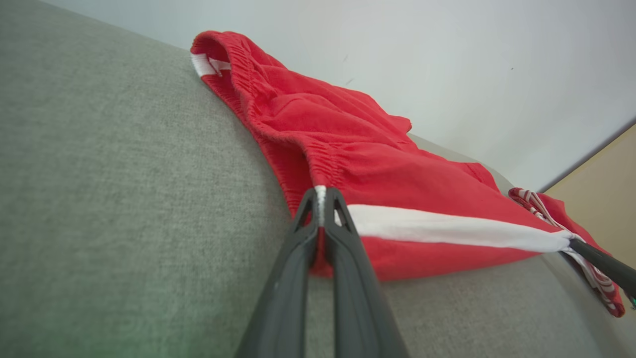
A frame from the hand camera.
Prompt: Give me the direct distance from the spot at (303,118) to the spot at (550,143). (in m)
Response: Approximately 1.047 meters.

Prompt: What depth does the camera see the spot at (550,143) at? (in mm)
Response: The spot at (550,143) sits about 795 millimeters away.

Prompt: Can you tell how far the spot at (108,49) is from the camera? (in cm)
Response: Maybe 13.2 centimeters.

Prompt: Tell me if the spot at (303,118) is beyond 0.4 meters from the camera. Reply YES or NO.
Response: NO

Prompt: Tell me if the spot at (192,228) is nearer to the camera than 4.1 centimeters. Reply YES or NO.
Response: NO

